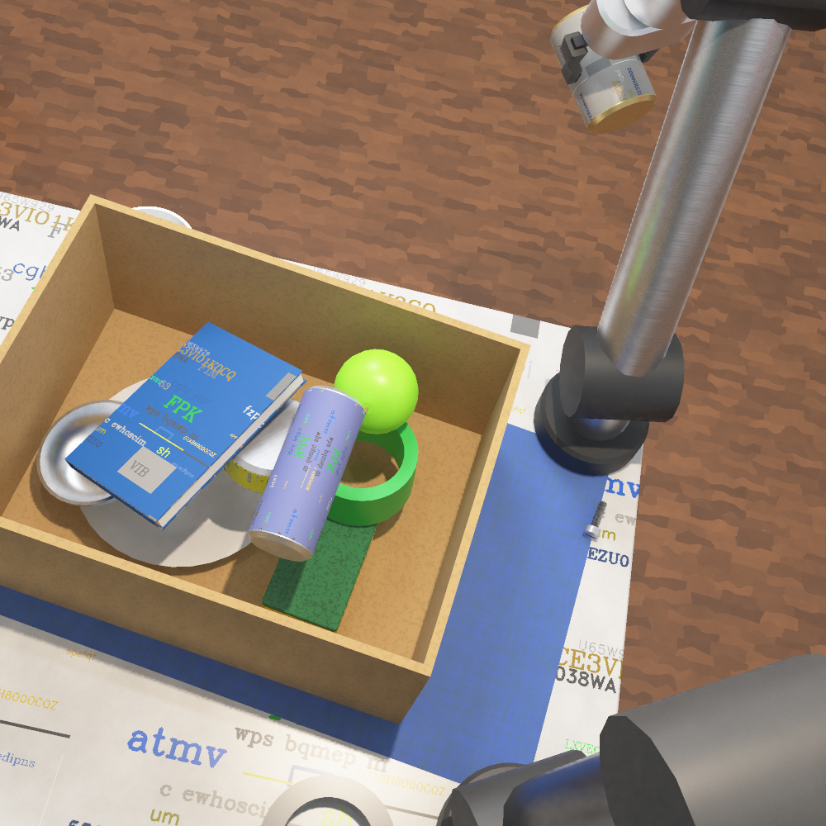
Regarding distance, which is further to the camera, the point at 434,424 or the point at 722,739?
the point at 434,424

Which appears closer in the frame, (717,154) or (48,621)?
(717,154)

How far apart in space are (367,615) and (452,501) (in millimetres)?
139

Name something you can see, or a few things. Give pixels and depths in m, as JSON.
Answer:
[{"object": "can", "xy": [306, 473], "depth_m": 0.835}, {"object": "sponge", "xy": [321, 577], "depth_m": 0.940}]

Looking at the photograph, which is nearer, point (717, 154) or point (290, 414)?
point (717, 154)

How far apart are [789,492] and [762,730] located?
1.630m

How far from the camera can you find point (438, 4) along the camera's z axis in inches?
96.07

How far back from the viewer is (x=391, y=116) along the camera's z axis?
89.32 inches

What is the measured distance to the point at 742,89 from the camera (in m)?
0.766

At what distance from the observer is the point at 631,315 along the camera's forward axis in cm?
91.5

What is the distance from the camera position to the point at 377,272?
82.01 inches

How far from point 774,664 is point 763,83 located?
44.7 cm

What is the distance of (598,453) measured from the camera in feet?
3.418

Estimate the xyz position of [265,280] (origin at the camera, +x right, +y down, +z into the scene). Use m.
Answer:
(-0.129, -0.116, 0.952)

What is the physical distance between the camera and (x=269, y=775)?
0.899 m

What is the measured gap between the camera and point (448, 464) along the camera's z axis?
1.050 meters

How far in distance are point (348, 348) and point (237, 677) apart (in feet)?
1.019

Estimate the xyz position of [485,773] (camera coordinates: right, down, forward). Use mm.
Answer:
(59, 296, 890)
